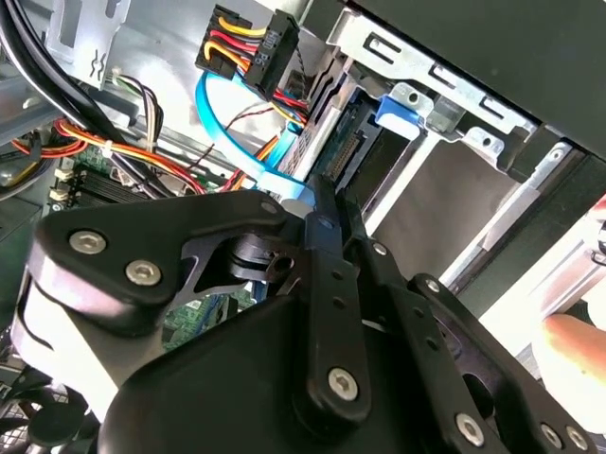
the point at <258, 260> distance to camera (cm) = 11
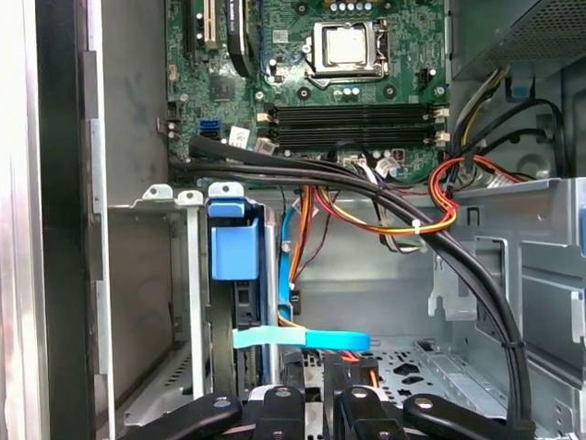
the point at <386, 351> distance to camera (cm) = 32
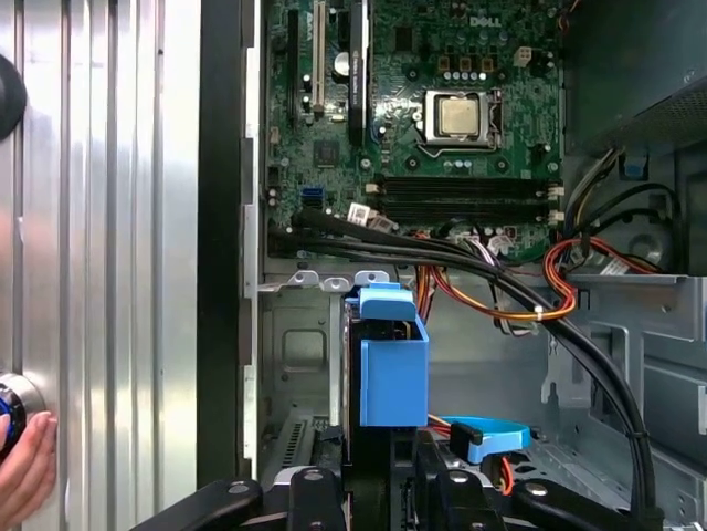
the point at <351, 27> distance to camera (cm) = 30
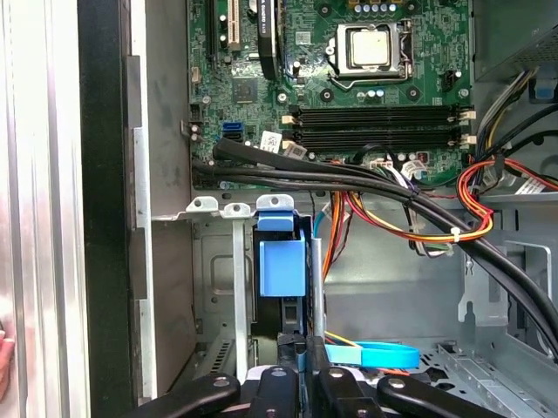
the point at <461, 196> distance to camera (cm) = 26
